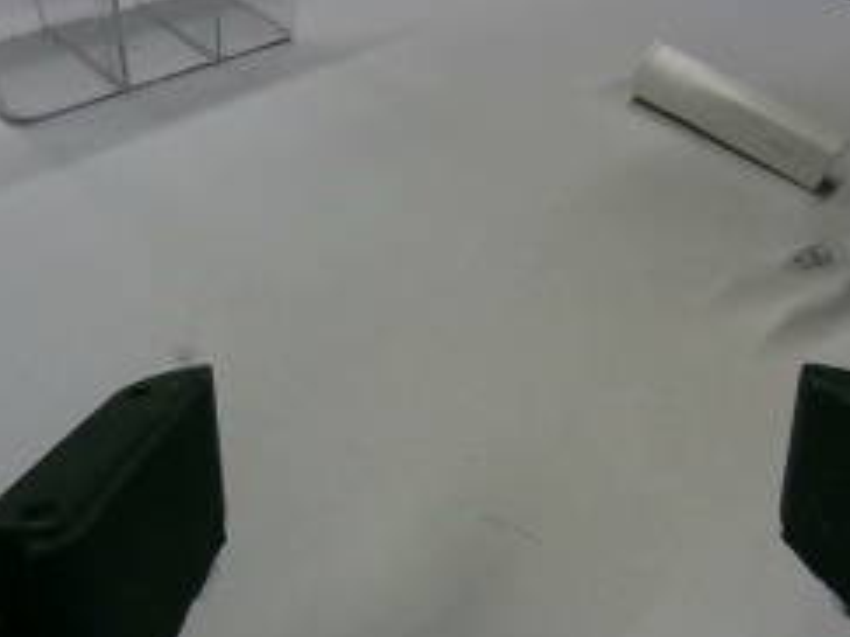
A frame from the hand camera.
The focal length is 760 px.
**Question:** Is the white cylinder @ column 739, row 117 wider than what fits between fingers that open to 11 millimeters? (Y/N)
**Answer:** Y

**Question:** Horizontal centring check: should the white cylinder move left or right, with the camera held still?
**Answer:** Left

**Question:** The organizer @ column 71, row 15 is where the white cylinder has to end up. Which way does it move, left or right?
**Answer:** Left

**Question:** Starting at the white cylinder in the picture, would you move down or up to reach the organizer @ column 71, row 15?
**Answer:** Up

